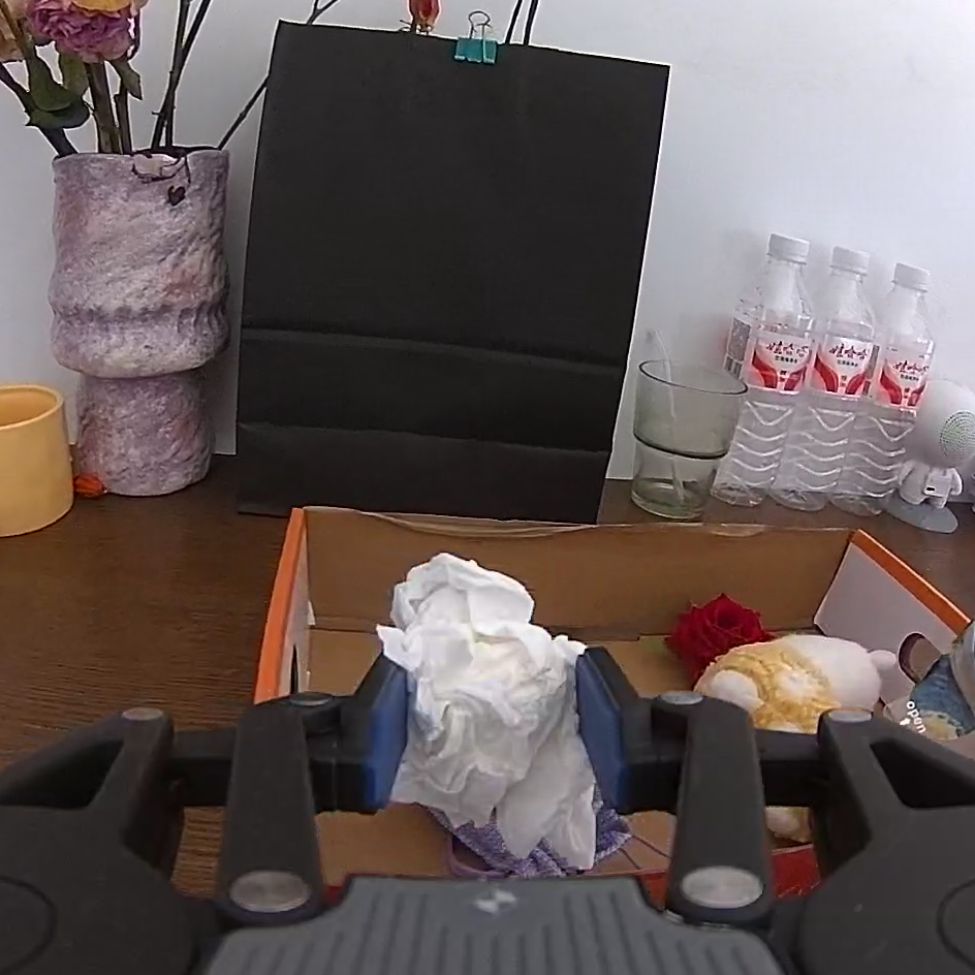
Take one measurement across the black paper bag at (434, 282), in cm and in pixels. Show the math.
Physical size ~ 25.1 cm
Endpoints: (247, 262), (635, 305)
Size in pixels = sqrt((635 - 247)**2 + (305 - 262)**2) = 390 px
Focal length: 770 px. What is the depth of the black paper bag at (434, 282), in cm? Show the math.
Depth = focal length * physical size / size in pixels = 770 * 25.1 / 390 = 49.6 cm
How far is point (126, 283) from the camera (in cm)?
44.0
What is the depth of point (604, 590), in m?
0.422
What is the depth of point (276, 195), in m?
0.445
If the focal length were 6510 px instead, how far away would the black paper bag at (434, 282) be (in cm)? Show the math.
Depth = focal length * physical size / size in pixels = 6510 * 25.1 / 390 = 419.0 cm
